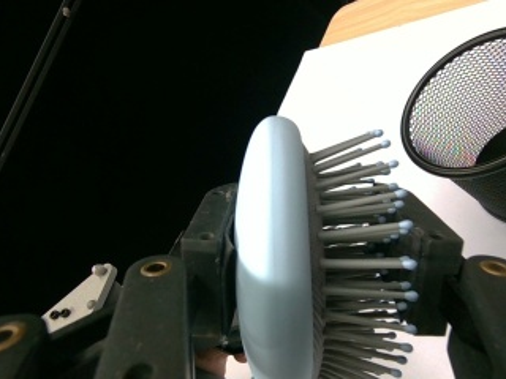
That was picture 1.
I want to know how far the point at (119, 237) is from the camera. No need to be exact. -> The range from the camera to the point at (119, 237) is 1.19 meters.
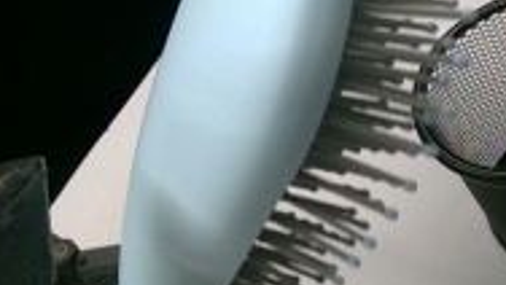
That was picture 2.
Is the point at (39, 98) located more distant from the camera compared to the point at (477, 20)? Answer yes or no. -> yes
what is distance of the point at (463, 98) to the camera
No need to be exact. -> The estimated depth of the point at (463, 98) from the camera is 0.26 meters.
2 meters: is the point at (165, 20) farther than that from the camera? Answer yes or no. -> no
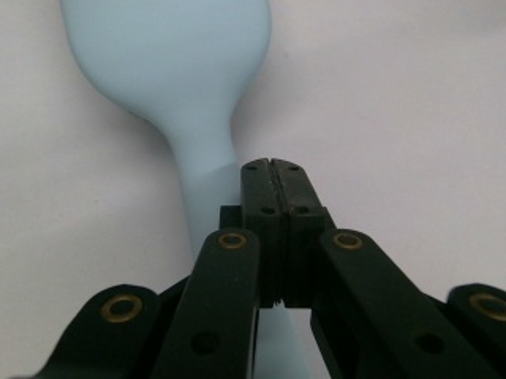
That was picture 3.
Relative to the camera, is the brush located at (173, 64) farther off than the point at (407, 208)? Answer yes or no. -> no
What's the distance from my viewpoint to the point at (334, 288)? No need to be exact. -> From the viewpoint of this photo, the point at (334, 288) is 0.07 meters away.
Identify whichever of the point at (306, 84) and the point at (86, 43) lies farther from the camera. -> Of the two, the point at (306, 84) and the point at (86, 43), the farther is the point at (306, 84).
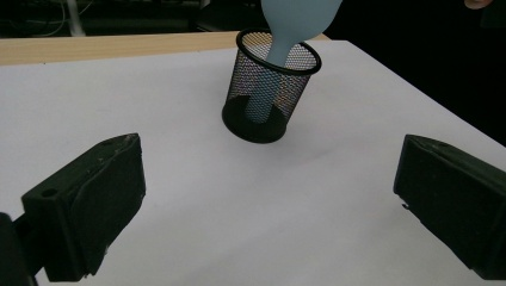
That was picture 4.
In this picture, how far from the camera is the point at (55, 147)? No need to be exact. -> The camera depth at the point at (55, 147) is 0.23 meters.
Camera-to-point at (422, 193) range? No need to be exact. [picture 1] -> Seen from the camera, the point at (422, 193) lies at a depth of 0.29 meters.
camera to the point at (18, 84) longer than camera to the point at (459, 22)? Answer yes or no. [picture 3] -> no
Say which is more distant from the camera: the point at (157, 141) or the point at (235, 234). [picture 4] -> Between the point at (157, 141) and the point at (235, 234), the object deeper in the scene is the point at (157, 141).
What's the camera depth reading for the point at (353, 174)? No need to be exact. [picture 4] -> Looking through the camera, the point at (353, 174) is about 0.31 meters away.
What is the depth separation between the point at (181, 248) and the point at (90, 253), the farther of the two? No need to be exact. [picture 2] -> The extra depth of the point at (90, 253) over the point at (181, 248) is 0.09 meters.
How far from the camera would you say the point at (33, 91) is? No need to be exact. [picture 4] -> The depth of the point at (33, 91) is 0.27 meters.
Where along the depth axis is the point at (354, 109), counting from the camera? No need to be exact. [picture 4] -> The z-distance from the camera to the point at (354, 109) is 0.41 meters.
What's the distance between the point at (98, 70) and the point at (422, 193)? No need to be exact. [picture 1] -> In the real scene, the point at (98, 70) and the point at (422, 193) are separated by 1.03 meters, point to point.
